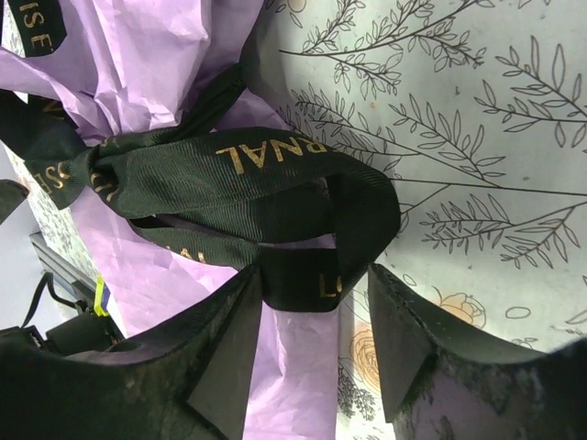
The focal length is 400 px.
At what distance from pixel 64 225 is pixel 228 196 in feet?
1.494

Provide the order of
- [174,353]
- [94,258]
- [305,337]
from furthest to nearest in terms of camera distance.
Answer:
[94,258] → [305,337] → [174,353]

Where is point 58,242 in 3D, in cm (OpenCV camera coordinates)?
(-32.8, 3.2, 57.1)

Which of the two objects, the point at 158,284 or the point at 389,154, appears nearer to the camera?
the point at 389,154

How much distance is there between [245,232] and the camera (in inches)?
5.44

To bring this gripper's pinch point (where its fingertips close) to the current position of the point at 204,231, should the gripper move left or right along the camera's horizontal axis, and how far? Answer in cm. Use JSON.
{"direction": "left", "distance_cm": 3.9}

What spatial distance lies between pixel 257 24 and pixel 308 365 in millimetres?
140

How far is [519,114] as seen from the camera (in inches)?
4.05

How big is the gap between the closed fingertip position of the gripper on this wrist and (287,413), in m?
0.076

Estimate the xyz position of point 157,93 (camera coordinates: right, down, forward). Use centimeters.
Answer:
(-3.9, -3.7, 11.7)

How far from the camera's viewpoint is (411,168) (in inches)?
5.23

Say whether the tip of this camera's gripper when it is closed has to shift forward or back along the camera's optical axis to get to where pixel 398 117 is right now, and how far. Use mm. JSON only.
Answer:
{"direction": "back", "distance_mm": 20}

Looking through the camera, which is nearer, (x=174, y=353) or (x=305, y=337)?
(x=174, y=353)

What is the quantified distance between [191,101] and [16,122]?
3.91 inches

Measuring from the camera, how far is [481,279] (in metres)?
0.129

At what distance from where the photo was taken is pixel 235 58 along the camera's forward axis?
0.139 m

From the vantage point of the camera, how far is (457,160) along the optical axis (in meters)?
0.120

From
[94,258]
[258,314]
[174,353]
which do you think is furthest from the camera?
[94,258]

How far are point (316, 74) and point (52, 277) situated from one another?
69.2 cm

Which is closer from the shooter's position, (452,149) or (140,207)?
(452,149)

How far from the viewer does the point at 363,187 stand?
13.7 cm

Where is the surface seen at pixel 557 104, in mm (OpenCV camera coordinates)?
(67, -29, 96)

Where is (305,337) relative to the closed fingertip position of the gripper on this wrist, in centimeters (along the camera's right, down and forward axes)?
(-0.3, 2.8, 1.2)

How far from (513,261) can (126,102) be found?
0.434 feet

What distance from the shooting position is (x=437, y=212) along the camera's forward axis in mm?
132

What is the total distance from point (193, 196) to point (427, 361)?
0.093 meters

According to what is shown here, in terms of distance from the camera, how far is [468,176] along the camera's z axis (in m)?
0.119
